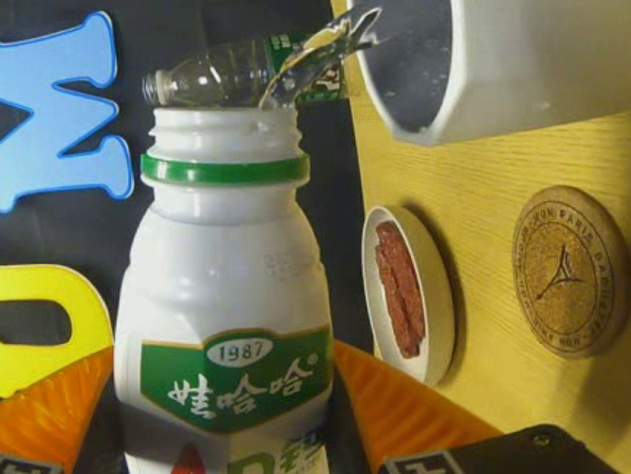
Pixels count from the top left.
the depth at the white juice bottle located at <225, 295>? Answer: 3.9 inches.
the depth at the round cork coaster located at <571, 272>? Answer: 8.6 inches.
the depth at the spot at pixel <51, 253>? Answer: 29.9 inches.
the depth at the spot at pixel <147, 416>? Answer: 4.1 inches.
the depth at the spot at pixel <493, 101>? Answer: 3.8 inches.
